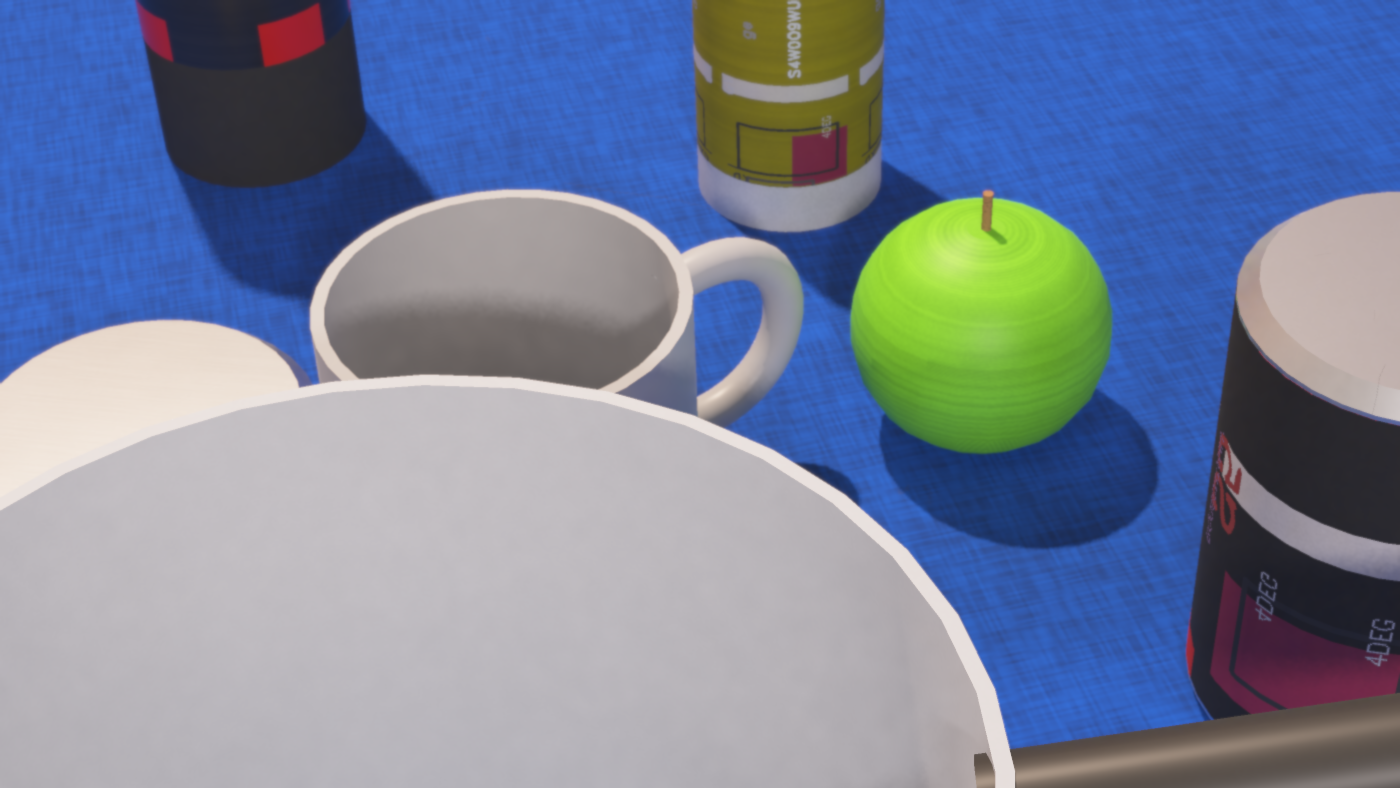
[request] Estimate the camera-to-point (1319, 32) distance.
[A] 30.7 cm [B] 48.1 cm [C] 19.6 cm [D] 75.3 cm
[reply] [D] 75.3 cm
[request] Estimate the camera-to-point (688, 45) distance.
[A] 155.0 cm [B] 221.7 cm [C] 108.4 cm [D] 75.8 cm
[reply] [D] 75.8 cm
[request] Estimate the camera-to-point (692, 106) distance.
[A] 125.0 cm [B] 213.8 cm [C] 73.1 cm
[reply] [C] 73.1 cm
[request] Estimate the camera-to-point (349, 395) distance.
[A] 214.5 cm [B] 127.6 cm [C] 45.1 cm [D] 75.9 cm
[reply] [C] 45.1 cm
